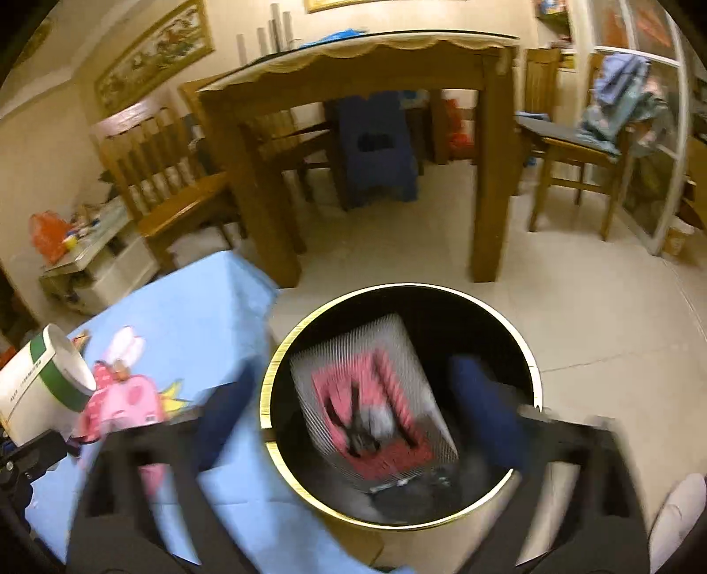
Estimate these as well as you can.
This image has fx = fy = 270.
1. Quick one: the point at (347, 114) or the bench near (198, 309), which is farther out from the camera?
The point at (347, 114) sits farther back.
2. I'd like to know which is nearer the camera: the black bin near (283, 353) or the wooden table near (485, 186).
The black bin is closer to the camera.
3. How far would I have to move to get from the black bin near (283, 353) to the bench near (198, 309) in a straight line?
About 123 mm apart.
